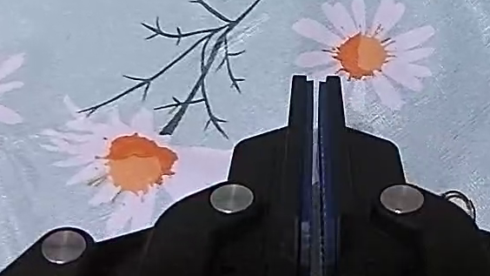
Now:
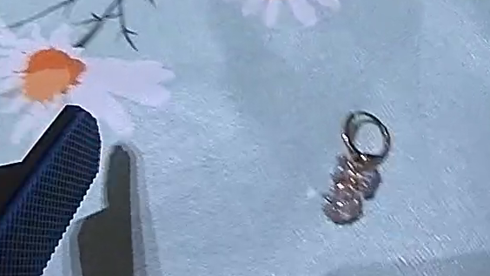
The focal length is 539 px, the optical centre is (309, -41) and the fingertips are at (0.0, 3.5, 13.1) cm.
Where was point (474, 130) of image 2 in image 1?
out of view
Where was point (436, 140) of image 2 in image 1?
out of view
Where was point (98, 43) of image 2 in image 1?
[186, 131]
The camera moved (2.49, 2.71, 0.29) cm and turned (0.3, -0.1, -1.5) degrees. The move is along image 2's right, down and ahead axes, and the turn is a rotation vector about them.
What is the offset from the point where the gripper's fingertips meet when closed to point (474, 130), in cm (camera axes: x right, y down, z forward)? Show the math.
In image 1: out of view, so can't triangulate
Depth: about 12.8 cm
Right of the camera: about 4.2 cm
Down from the camera: about 4.3 cm
Offset = (right, down, depth) - fingertips = (4.2, 4.3, 12.8) - (0.0, 3.5, 13.1) = (4.2, 0.8, -0.3) cm
Would closing now pinch that exact spot? maybe
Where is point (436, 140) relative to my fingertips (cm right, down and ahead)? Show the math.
In image 1: out of view, so can't triangulate
Depth: about 12.7 cm
Right of the camera: about 3.2 cm
Down from the camera: about 4.5 cm
Offset = (right, down, depth) - fingertips = (3.2, 4.5, 12.7) - (0.0, 3.5, 13.1) = (3.2, 1.0, -0.4) cm
Would closing now pinch that exact spot? maybe
